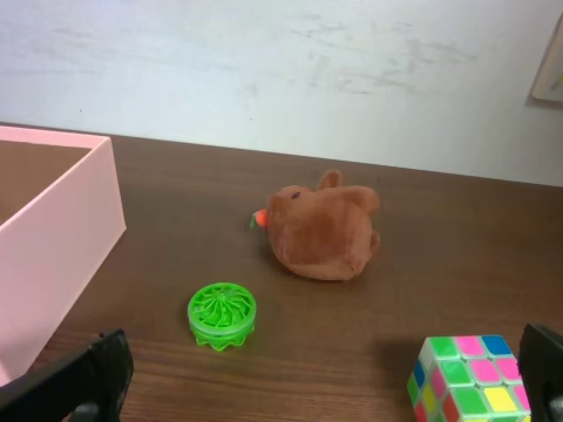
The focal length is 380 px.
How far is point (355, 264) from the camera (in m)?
0.349
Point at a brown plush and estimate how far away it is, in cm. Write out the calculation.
Position in the image: (324, 238)
Opposite edges: (266, 225), (371, 225)
Size in the image = 371 - 266 = 105 px
Physical size ~ 10.0 cm
Depth = focal length * physical size / size in the image = 380 * 10.0 / 105 = 36.2 cm
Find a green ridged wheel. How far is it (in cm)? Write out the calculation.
Position in the image: (222, 304)
Opposite edges: (190, 323), (255, 308)
Size in the image = sqrt((255 - 190)**2 + (323 - 308)**2) = 67 px
Physical size ~ 5.0 cm
Depth = focal length * physical size / size in the image = 380 * 5.0 / 67 = 28.4 cm
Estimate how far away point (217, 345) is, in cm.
28.7
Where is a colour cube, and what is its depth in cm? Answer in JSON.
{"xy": [465, 387], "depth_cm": 22.3}
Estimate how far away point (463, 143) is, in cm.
60.9
